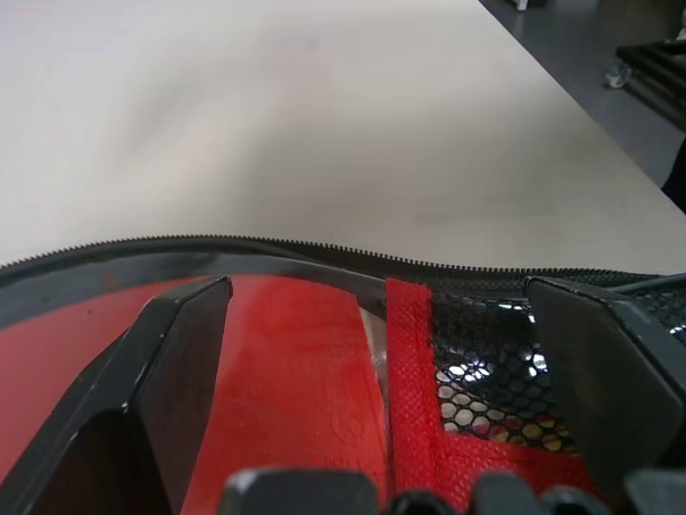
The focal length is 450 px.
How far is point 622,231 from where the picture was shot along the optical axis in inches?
6.49

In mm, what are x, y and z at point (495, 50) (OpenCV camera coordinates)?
(98, -134, 288)

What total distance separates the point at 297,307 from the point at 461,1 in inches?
13.03

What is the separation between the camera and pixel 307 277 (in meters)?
0.139

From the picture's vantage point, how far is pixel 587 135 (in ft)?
0.692

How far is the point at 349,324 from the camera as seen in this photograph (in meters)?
0.127

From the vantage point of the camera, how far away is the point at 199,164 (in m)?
0.212

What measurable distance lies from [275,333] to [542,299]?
0.069 m

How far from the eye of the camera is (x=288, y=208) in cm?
18.3

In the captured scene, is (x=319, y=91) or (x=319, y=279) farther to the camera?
(x=319, y=91)

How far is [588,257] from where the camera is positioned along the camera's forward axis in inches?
6.13

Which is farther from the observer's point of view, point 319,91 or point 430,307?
point 319,91

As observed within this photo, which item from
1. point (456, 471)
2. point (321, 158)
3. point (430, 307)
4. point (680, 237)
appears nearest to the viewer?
point (456, 471)

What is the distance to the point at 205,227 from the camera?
17.8 centimetres

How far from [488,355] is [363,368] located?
1.23 inches

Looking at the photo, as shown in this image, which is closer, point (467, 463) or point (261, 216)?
point (467, 463)

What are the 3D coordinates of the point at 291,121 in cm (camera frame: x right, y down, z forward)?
(-2.7, -7.2, 23.5)

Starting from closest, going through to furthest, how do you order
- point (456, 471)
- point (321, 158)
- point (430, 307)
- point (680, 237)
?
point (456, 471)
point (430, 307)
point (680, 237)
point (321, 158)

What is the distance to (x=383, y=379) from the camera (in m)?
0.114

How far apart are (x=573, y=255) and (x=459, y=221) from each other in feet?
0.136

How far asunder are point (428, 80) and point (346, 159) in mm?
93

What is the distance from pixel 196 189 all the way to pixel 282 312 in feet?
0.309

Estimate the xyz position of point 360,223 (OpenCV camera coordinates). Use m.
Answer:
(0.006, -0.013, 0.174)
